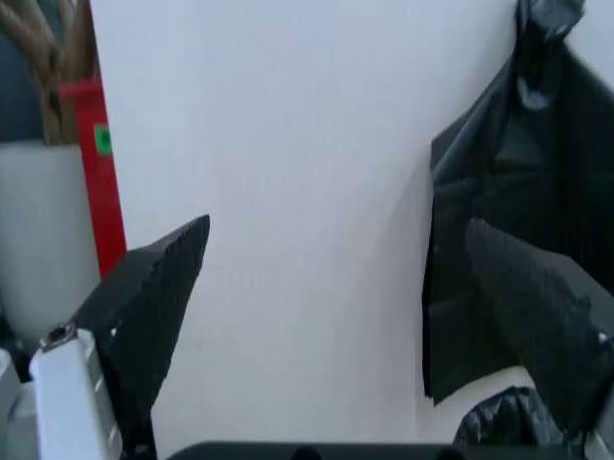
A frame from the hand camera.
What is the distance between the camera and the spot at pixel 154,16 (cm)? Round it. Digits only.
45
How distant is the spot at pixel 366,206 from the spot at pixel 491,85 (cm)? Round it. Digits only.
20
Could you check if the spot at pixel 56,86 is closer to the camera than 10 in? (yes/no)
no
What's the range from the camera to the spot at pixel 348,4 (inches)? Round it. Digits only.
17
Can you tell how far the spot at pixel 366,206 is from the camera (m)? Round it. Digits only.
0.48
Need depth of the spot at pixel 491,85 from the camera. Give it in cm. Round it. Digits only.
40
